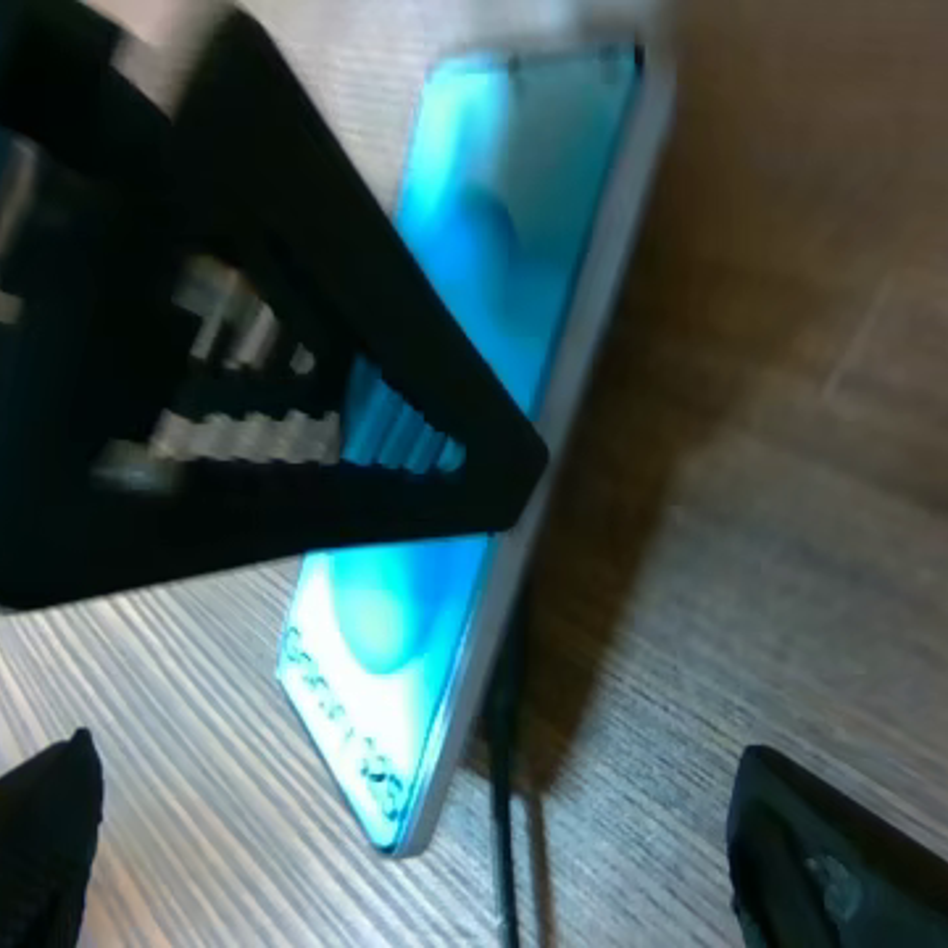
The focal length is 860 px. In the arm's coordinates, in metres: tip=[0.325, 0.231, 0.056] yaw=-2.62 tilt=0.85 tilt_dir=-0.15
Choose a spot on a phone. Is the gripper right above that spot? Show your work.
Phone: pixel (543, 117)
Spot straight below the gripper: (681, 696)
Offset right in the picture ≈ -0.010 m
Offset up in the picture ≈ 0.095 m
Picture right, in the arm's axes = (cos(yaw), sin(yaw)) = (cos(-2.62), sin(-2.62)) = (-0.867, -0.498)
Picture up, in the arm's axes = (-sin(yaw), cos(yaw)) = (0.498, -0.867)
Move = offset right * picture right + offset up * picture up = -0.010 * (-0.867, -0.498) + 0.095 * (0.498, -0.867) = (0.056, -0.077) m
Target = tip + move = (0.325, 0.231) + (0.056, -0.077) = (0.381, 0.154) m
Distance to move = sqrt(0.056^2 + (-0.077)^2) = 0.095 m
Lined up (within 0.02 m)? 0.095 >= 0.02, so no
